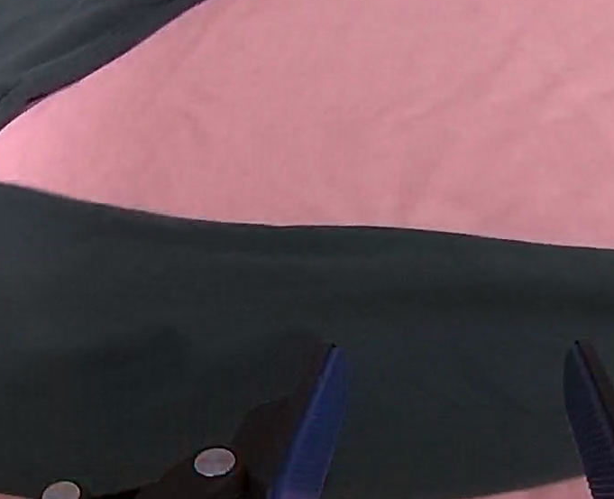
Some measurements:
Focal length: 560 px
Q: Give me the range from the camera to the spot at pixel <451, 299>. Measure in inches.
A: Around 7.6 in.
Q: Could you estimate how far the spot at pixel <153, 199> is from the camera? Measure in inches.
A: Maybe 9.7 in.
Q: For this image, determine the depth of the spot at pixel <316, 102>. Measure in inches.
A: About 9.7 in.
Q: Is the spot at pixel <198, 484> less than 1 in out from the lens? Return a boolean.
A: false
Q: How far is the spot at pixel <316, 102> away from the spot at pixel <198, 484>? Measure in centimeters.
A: Looks like 19.8 cm.
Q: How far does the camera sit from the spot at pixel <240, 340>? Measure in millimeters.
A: The depth is 205 mm.
